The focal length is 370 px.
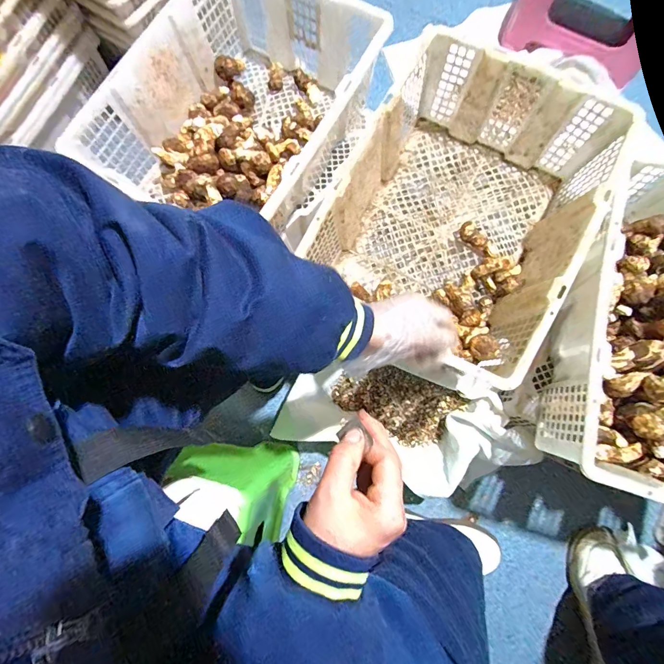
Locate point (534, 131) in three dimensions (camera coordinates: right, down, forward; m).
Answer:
(0.339, -0.335, 0.612)

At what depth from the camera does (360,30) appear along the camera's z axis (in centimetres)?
60.8

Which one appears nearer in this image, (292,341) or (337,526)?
(337,526)

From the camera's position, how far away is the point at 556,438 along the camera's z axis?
1.755 ft

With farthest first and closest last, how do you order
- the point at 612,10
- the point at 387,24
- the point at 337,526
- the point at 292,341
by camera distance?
the point at 612,10, the point at 387,24, the point at 292,341, the point at 337,526

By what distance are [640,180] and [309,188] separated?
1.748ft

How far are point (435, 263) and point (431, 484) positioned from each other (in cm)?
39.9

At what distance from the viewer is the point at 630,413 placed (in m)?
0.523

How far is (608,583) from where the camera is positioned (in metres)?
0.618

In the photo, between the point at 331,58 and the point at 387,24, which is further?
the point at 331,58

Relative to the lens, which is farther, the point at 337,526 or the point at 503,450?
the point at 503,450

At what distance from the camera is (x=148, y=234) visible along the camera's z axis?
0.241m

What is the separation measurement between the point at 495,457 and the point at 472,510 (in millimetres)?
160

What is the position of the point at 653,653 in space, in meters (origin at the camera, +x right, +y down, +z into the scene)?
(0.447, 0.446, 0.507)

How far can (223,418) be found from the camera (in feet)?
2.581

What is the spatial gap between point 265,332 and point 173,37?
25.74 inches

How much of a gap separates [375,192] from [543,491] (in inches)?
26.81

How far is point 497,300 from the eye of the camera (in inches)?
25.03

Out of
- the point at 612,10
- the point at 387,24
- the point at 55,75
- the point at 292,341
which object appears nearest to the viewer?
the point at 292,341

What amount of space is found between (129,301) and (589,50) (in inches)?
42.69

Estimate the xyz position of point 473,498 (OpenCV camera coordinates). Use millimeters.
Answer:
(281, 330, 726)

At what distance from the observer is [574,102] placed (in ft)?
1.788

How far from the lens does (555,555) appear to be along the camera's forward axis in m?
0.692
